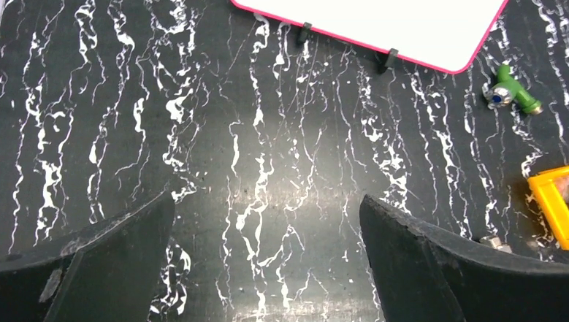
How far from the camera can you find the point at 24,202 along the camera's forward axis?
391mm

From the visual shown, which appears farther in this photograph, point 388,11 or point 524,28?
point 524,28

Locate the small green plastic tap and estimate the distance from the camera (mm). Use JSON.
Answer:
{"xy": [510, 90], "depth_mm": 566}

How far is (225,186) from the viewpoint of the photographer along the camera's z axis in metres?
0.45

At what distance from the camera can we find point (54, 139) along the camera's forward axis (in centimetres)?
41.7

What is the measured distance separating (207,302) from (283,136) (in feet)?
0.84

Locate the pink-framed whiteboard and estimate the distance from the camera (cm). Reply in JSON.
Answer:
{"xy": [375, 11], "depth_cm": 50.5}

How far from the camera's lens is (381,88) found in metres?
0.55

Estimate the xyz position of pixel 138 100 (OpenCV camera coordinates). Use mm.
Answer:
(-216, -90, 455)

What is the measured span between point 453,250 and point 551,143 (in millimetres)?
682

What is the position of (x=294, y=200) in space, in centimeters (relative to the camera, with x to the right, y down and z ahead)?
(1.5, 5.8, 46.7)

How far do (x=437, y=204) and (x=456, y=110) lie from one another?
0.18 metres

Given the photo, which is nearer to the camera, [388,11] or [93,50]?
[93,50]

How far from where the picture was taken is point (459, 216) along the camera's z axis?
51.7cm

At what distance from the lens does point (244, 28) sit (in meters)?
0.52

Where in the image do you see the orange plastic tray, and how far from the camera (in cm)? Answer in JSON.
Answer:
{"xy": [546, 200], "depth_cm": 51.7}

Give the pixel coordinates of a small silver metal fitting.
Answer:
(491, 241)

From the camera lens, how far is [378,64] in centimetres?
55.9

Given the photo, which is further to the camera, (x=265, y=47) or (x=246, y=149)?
(x=265, y=47)

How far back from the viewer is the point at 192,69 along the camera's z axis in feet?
1.59

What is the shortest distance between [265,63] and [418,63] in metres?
0.26
